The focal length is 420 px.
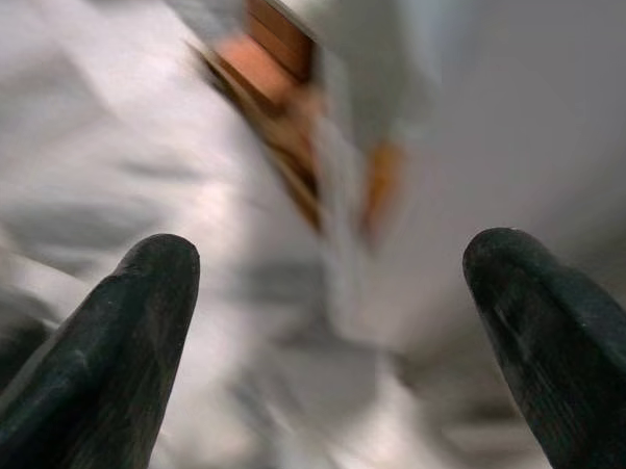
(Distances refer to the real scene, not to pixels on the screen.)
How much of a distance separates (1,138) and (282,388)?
802 mm

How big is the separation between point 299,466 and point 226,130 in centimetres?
66.6

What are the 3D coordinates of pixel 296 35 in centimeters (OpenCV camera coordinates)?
(-3.4, -39.4, 82.3)

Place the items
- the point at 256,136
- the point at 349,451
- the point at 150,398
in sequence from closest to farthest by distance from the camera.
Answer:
1. the point at 150,398
2. the point at 349,451
3. the point at 256,136

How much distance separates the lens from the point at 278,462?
2.189 feet

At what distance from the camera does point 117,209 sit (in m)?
0.839

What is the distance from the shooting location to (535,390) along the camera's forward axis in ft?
0.252

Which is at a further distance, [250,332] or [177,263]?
[250,332]

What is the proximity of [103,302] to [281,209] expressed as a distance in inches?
31.00

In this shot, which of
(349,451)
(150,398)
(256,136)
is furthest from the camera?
(256,136)

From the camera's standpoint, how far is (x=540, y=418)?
0.075 metres

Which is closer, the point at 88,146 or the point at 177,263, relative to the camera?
the point at 177,263

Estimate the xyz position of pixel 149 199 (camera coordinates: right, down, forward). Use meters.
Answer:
(-0.334, -0.073, 0.847)

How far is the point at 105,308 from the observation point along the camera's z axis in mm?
65

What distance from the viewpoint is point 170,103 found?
94.0 centimetres

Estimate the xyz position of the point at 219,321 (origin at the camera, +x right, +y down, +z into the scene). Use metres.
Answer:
(-0.176, 0.163, 0.784)

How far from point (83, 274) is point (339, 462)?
573 millimetres

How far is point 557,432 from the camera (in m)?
0.071

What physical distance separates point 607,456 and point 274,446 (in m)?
0.697

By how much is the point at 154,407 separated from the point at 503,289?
7.0 cm

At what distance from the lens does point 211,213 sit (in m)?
0.842

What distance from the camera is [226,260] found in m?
0.817

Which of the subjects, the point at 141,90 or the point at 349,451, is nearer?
the point at 349,451
